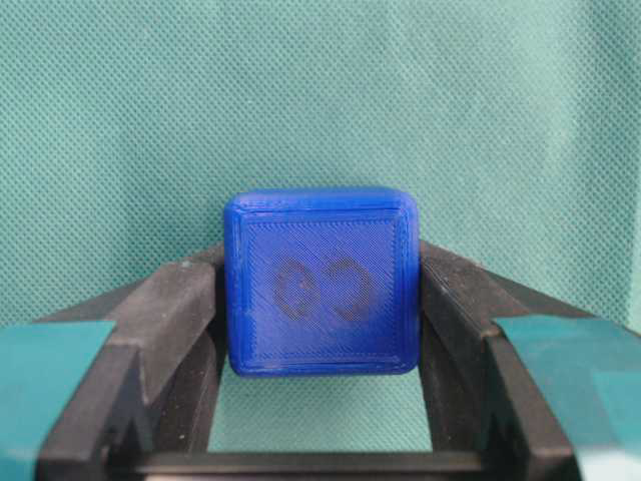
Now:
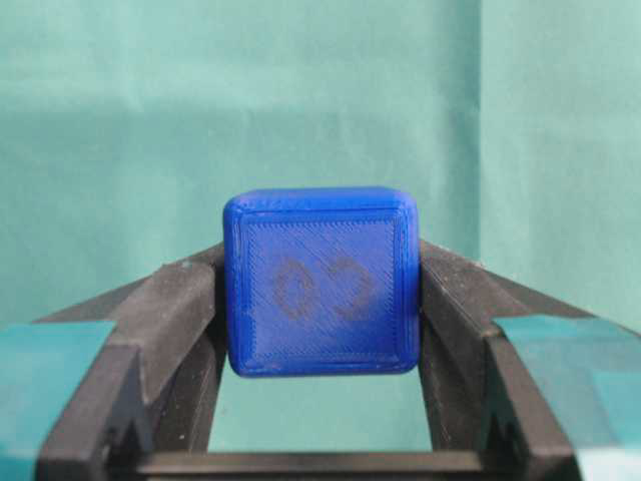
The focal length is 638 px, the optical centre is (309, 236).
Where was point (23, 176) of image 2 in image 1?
out of view
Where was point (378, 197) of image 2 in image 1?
moved
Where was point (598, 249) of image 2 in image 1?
out of view
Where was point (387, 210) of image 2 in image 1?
moved
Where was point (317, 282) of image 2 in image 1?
moved
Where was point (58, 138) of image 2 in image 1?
out of view
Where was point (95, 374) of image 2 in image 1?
on the gripper
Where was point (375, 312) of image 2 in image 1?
moved
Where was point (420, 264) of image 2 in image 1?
on the gripper
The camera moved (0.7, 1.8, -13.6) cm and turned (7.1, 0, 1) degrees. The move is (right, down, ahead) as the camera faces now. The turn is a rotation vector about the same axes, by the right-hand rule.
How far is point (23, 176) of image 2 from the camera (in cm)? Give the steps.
Match in image 1: out of view, so can't triangulate
Depth by eye ≈ 30.2 cm
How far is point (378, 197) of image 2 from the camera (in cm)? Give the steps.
Match in image 1: it moved, so can't triangulate
Depth by eye ≈ 13.3 cm
